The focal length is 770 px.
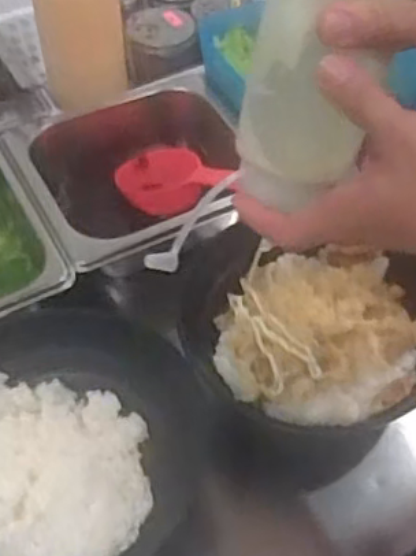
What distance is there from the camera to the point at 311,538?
49.6 cm

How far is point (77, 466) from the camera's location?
488 mm

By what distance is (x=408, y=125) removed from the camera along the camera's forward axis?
0.35 meters

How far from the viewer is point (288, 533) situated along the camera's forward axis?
0.50 meters

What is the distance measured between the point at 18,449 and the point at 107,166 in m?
0.26

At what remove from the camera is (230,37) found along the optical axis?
66.0 centimetres

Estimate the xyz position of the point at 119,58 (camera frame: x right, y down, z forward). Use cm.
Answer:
(-7.0, -18.0, 64.0)

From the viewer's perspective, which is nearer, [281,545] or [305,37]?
[305,37]

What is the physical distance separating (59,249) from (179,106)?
0.18m

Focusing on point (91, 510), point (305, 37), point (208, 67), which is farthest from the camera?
point (208, 67)

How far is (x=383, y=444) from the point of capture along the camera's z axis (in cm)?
52.1

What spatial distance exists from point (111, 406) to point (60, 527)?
0.273 ft

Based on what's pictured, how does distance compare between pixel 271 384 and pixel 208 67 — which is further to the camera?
pixel 208 67

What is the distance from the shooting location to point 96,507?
1.495ft

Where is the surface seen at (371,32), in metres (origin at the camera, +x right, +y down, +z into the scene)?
(0.083, -0.125, 0.378)

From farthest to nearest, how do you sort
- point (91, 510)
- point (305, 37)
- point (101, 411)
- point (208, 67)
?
point (208, 67) > point (101, 411) > point (91, 510) > point (305, 37)

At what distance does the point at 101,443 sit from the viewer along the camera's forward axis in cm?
49.5

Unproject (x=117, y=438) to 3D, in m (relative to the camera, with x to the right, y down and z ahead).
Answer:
(-0.053, 0.097, 0.494)

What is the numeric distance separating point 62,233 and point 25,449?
0.15m

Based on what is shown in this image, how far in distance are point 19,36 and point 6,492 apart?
0.45 metres

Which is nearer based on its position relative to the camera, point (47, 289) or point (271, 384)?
point (271, 384)

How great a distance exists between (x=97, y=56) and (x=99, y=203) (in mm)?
119

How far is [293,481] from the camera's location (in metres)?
0.53
